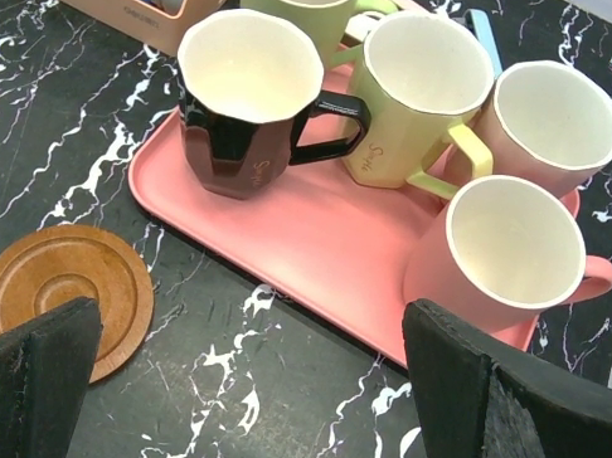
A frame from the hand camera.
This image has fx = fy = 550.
If you counted objects on each side of the photo's vertical midline, which side's count, left or right, would include the orange-brown coaster at (69, 262)?
Answer:
left
From the camera's view, does putting your hand on the left side of the yellow mug at (422, 79) and pushing move the yellow mug at (422, 79) toward the black mug at (251, 69)?
Answer:
no
